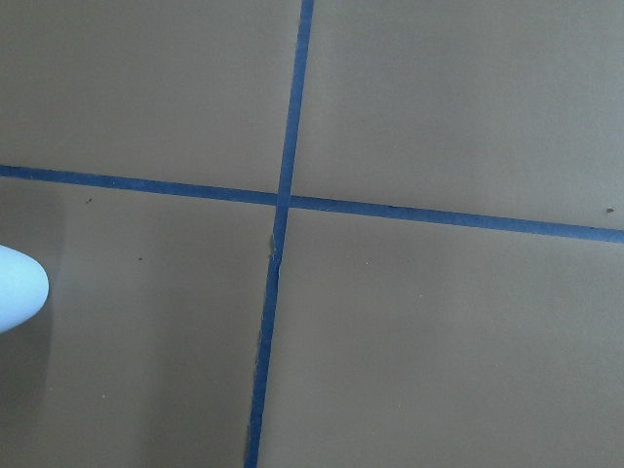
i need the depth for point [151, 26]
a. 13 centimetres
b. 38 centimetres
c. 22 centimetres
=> b
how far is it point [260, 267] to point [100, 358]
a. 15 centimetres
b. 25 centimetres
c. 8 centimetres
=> a
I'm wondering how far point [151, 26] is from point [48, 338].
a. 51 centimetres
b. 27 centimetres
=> b
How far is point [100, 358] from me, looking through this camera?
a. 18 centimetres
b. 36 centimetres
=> b
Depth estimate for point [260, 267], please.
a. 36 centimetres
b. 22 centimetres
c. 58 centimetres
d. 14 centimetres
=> a
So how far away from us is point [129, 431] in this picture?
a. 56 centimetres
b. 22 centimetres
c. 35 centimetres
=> c
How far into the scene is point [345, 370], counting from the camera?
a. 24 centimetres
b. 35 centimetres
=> b
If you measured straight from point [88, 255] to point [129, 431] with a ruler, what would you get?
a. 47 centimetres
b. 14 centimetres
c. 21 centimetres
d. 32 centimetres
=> b
